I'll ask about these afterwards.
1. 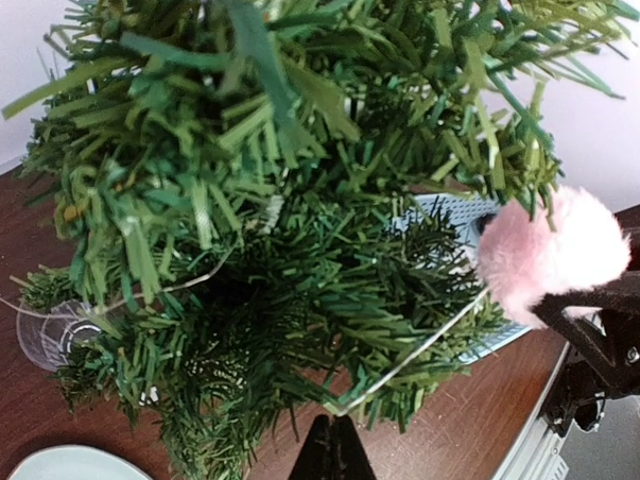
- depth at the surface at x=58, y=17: 293 mm
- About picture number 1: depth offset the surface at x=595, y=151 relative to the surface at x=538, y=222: 372 mm
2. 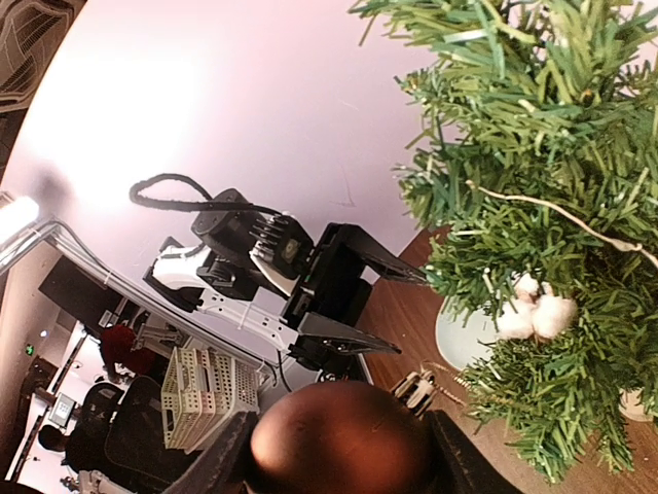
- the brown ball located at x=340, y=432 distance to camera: 68 mm
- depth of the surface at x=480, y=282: 136 mm
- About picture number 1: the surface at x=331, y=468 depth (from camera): 66 mm
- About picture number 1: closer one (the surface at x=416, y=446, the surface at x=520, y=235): the surface at x=520, y=235
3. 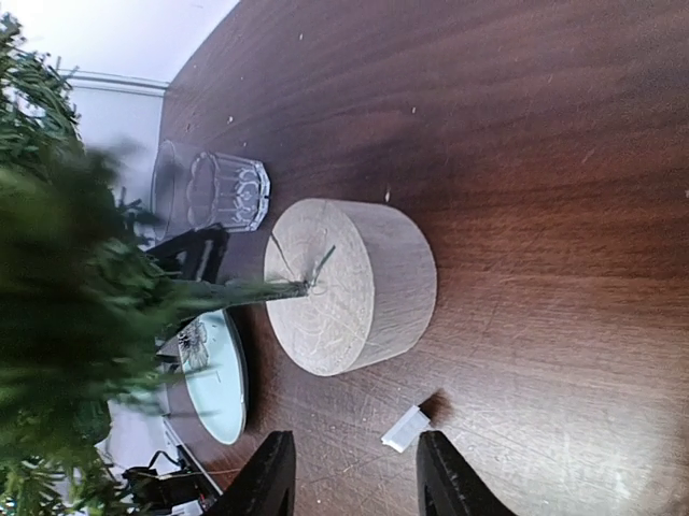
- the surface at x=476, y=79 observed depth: 166 mm
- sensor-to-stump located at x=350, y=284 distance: 166 mm
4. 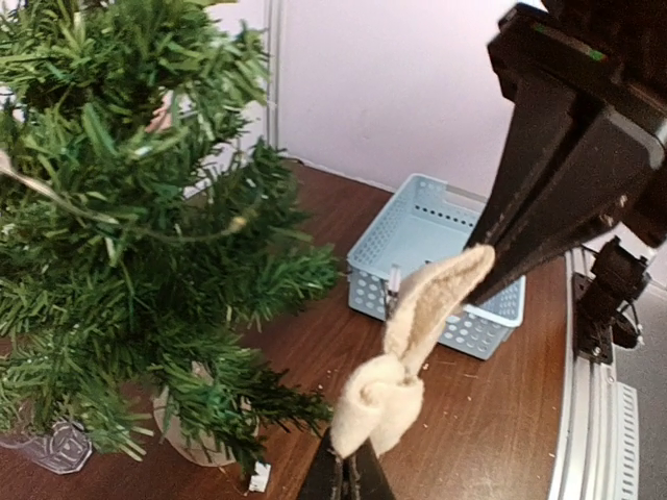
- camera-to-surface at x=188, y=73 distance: 92 mm
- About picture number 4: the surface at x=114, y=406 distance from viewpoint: 106 mm
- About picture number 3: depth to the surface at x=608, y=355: 123 mm
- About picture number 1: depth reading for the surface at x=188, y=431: 136 mm
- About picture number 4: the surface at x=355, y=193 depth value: 695 mm
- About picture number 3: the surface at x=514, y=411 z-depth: 156 mm
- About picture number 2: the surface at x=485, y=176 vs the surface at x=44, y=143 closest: the surface at x=485, y=176
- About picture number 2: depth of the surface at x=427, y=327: 608 mm
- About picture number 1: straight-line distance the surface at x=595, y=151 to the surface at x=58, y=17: 817 mm
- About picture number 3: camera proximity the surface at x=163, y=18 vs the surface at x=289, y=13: the surface at x=289, y=13
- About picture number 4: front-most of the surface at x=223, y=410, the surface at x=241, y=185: the surface at x=223, y=410
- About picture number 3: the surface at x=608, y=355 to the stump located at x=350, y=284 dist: 121 mm
